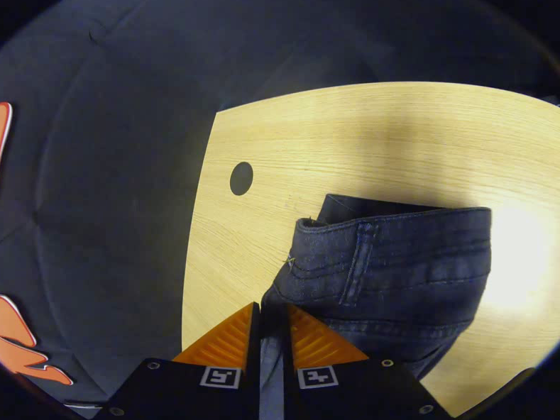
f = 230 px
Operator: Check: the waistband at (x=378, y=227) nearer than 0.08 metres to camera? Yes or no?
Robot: no
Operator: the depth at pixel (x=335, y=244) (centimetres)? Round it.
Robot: Approximately 14 centimetres.
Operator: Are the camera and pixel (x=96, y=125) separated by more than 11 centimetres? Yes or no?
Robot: yes
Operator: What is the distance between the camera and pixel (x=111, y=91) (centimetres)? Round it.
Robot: Looks like 23 centimetres.
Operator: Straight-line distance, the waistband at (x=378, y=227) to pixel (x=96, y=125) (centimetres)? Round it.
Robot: roughly 38 centimetres
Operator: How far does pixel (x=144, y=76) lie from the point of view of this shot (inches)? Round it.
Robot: I'd say 10 inches.
